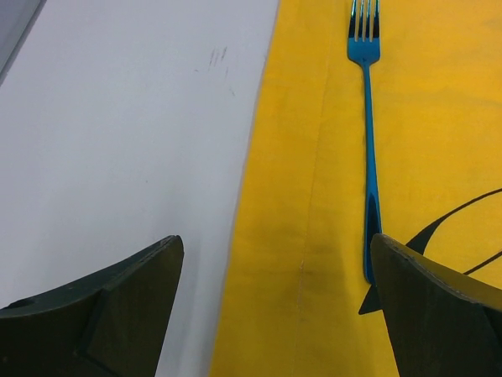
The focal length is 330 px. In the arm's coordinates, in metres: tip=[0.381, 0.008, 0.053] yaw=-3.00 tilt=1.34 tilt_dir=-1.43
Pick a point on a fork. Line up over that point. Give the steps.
Fork: at (364, 42)
Where the gripper would land: (277, 265)
Offset right in the picture ≈ 0.066 m
Offset up in the picture ≈ 0.162 m
Picture right, in the arm's axes = (cos(yaw), sin(yaw)) = (cos(-3.00), sin(-3.00)) = (-0.990, -0.141)
Picture up, in the arm's axes = (-sin(yaw), cos(yaw)) = (0.141, -0.990)
Move = offset right × picture right + offset up × picture up = 0.066 × (-0.990, -0.141) + 0.162 × (0.141, -0.990) = (-0.042, -0.170) m
Target = tip + move = (0.381, 0.008) + (-0.042, -0.170) = (0.339, -0.162) m
Length of the move = √((-0.042)² + (-0.170)²) = 0.175 m
Lined up before moving (within 0.02 m)? 0.175 ≥ 0.02, so no
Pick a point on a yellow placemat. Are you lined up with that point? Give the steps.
Yellow placemat: at (454, 75)
Where the gripper would land: (277, 265)
Offset right in the picture ≈ 0.125 m
Offset up in the picture ≈ 0.132 m
Picture right, in the arm's axes = (cos(yaw), sin(yaw)) = (cos(-3.00), sin(-3.00)) = (-0.990, -0.141)
Picture up, in the arm's axes = (-sin(yaw), cos(yaw)) = (0.141, -0.990)
Move = offset right × picture right + offset up × picture up = 0.125 × (-0.990, -0.141) + 0.132 × (0.141, -0.990) = (-0.105, -0.148) m
Target = tip + move = (0.381, 0.008) + (-0.105, -0.148) = (0.276, -0.140) m
Length of the move = √((-0.105)² + (-0.148)²) = 0.181 m
Lined up (within 0.02 m)? 0.181 ≥ 0.02, so no
